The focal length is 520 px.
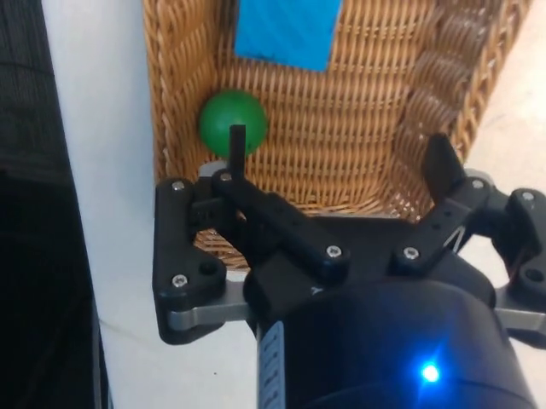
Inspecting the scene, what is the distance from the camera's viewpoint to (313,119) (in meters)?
0.350

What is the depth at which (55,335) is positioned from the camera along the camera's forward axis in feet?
3.385

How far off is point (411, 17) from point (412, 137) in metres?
0.074

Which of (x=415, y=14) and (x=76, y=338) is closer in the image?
(x=415, y=14)

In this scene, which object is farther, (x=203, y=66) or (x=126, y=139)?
(x=126, y=139)

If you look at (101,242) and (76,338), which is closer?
(101,242)

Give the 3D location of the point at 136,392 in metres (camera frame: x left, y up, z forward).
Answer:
(0.160, -0.208, 0.606)

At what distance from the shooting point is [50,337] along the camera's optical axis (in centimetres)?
102.1

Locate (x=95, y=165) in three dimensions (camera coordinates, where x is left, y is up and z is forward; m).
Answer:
(0.139, 0.037, 0.407)

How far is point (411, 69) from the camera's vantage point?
1.071ft

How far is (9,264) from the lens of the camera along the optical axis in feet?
3.722

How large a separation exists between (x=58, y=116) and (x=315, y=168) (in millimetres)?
1030

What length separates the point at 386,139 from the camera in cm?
35.7

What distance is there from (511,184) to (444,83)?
133 millimetres

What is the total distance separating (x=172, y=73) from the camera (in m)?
0.291

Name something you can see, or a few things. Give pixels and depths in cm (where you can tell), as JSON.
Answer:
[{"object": "cube", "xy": [285, 31], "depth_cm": 26.3}, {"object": "ball", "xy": [227, 118]}]

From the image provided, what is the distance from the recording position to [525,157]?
1.241ft

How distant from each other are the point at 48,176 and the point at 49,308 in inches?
16.30
